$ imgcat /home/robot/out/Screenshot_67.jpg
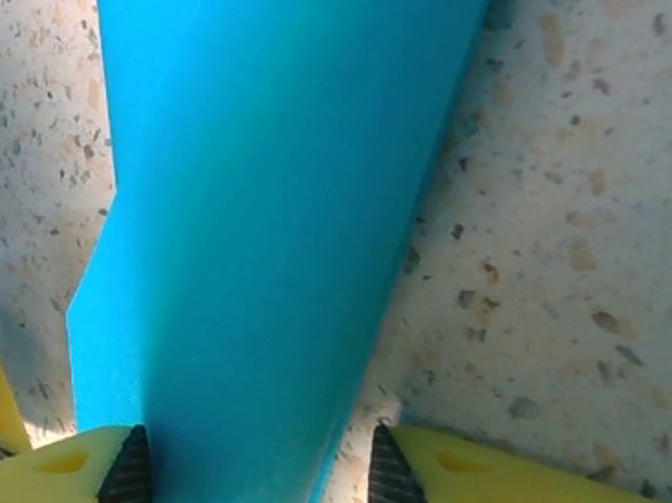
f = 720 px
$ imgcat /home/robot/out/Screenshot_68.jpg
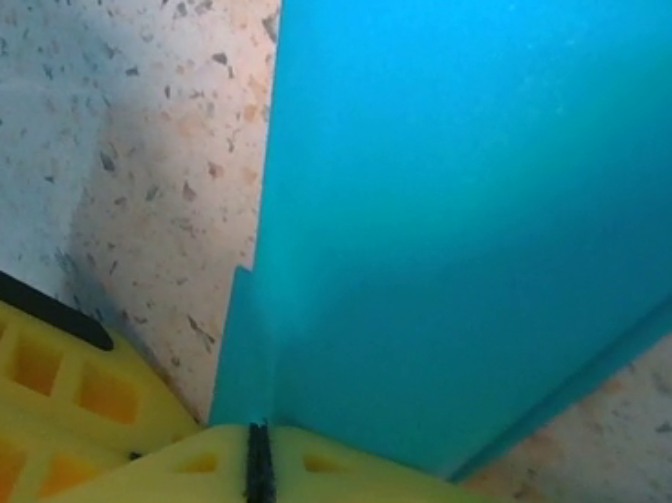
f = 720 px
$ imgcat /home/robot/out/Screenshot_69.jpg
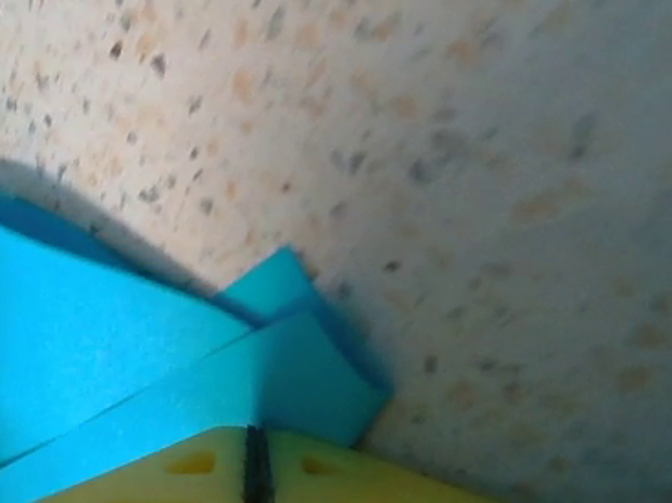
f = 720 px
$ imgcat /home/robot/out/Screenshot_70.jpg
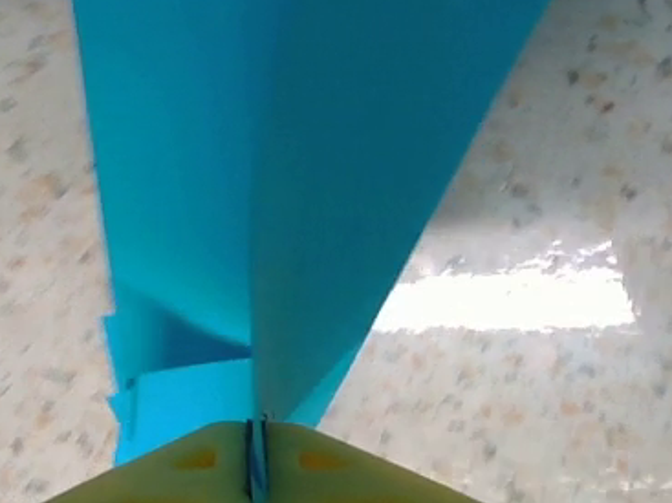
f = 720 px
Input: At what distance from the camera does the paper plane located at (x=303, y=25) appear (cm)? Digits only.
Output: 9.7
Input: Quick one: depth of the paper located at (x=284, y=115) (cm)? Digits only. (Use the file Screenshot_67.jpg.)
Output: 7.5
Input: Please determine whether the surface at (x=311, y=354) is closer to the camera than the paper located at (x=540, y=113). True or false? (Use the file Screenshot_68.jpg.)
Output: false
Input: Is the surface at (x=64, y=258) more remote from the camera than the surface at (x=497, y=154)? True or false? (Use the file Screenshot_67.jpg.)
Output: true
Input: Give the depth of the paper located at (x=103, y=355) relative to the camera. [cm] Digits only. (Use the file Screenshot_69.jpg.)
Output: 10.7
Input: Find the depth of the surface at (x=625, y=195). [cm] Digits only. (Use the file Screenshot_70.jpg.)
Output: 10.6
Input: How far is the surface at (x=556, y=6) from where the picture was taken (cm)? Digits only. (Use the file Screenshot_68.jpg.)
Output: 6.7
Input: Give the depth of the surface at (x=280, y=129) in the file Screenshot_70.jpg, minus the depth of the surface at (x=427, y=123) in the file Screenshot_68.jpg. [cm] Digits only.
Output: 2.7
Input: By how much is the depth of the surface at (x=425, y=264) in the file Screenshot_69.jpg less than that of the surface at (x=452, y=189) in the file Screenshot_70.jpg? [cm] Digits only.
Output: 3.5
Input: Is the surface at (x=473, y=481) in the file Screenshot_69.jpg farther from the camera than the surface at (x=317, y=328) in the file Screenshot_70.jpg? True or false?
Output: false
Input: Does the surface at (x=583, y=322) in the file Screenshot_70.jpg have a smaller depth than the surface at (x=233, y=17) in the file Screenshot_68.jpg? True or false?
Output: false
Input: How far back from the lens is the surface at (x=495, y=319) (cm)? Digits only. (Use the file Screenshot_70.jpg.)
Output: 12.0
